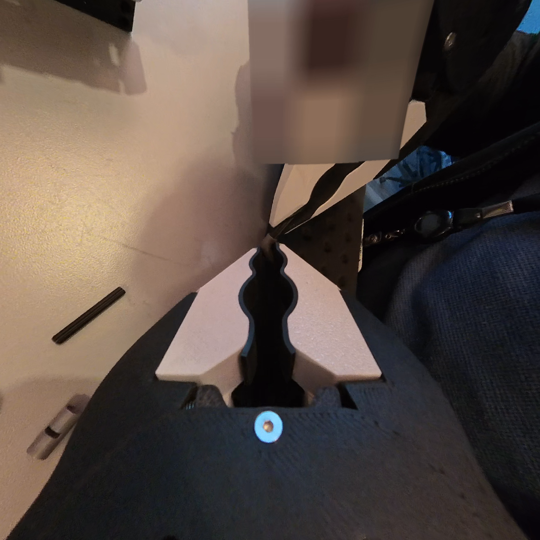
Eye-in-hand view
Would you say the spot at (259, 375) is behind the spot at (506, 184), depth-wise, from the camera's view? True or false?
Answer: false
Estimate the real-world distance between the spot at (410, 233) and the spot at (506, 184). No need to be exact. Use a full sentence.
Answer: Taking depth into account, the spot at (410, 233) and the spot at (506, 184) are 9 centimetres apart.
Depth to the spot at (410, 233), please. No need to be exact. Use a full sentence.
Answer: The spot at (410, 233) appears at a camera distance of 24 centimetres.
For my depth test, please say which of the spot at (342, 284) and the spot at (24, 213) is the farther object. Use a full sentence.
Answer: Comparing how far the spot at (342, 284) and the spot at (24, 213) are from the camera, the farther is the spot at (342, 284).
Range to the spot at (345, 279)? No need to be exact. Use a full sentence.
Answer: The spot at (345, 279) has a depth from the camera of 20 centimetres.
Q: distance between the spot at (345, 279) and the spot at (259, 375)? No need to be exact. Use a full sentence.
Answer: A straight line from the spot at (345, 279) to the spot at (259, 375) would be 11 centimetres long.
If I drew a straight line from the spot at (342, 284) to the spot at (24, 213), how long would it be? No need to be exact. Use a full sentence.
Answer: The distance from the spot at (342, 284) to the spot at (24, 213) is 19 centimetres.
